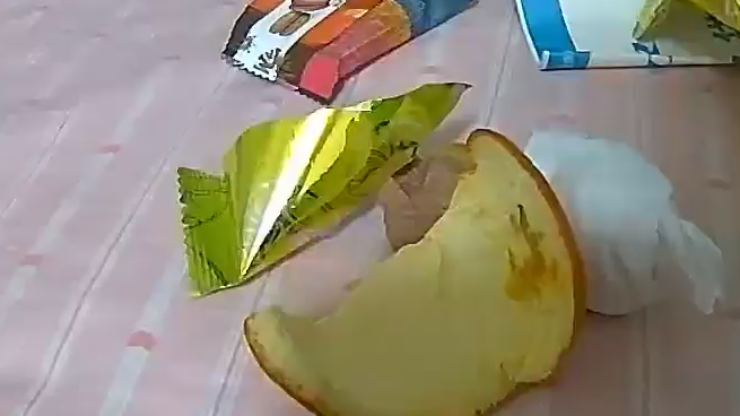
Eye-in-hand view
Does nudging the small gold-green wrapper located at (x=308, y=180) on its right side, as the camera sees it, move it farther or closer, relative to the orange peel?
farther

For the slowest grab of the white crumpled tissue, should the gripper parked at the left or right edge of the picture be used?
left

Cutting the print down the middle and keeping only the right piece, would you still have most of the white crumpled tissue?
yes

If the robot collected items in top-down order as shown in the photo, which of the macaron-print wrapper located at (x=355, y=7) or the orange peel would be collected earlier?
the macaron-print wrapper

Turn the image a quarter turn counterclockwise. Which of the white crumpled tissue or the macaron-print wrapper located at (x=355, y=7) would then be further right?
the white crumpled tissue

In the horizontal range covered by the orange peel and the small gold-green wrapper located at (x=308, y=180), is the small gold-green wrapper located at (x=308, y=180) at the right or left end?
left

